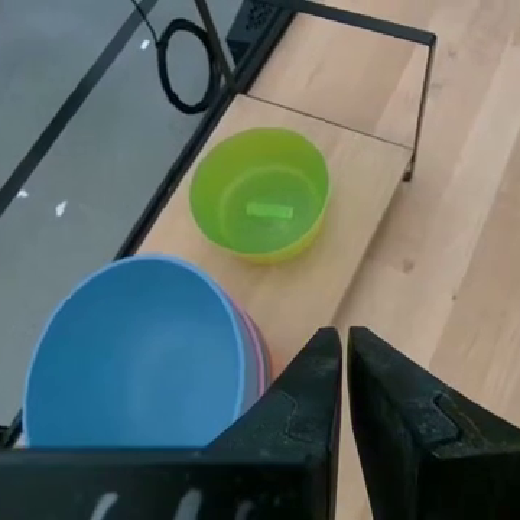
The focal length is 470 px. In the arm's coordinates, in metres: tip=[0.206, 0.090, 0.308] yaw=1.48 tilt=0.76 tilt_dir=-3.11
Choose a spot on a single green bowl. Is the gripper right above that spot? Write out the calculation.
Single green bowl: at (260, 191)
Going straight down, the gripper lands at: (362, 431)
Gap right in the picture ≈ -0.084 m
Gap up in the picture ≈ 0.211 m
Picture right, in the arm's axes = (cos(yaw), sin(yaw)) = (cos(1.48), sin(1.48)) = (0.091, 0.996)
Picture up, in the arm's axes = (-sin(yaw), cos(yaw)) = (-0.996, 0.091)
Move = gap right * picture right + gap up * picture up = -0.084 * (0.091, 0.996) + 0.211 * (-0.996, 0.091) = (-0.218, -0.064) m
Goal = tip + move = (0.206, 0.090) + (-0.218, -0.064) = (-0.012, 0.026) m
Length of the move = sqrt((-0.218)^2 + (-0.064)^2) = 0.227 m
Lined up (within 0.02 m)? 0.227 >= 0.02, so no
